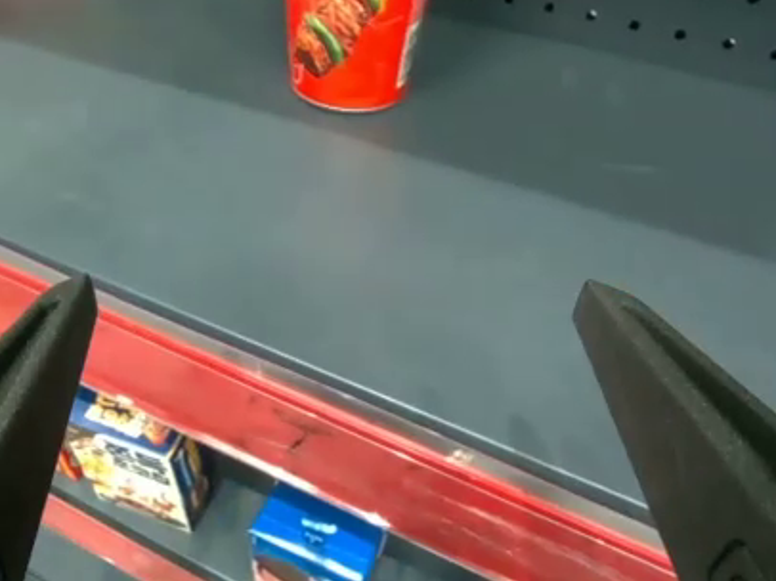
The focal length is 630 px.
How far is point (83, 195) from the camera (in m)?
0.291
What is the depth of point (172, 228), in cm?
27.7
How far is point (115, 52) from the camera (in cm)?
37.1
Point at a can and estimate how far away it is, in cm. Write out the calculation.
Location: (356, 12)
Endpoints: (289, 43), (415, 43)
Apparent size = 415 - 289 = 126 px
True size ≈ 6.3 cm
Distance = focal length * true size / apparent size = 630 * 6.3 / 126 = 31.5 cm
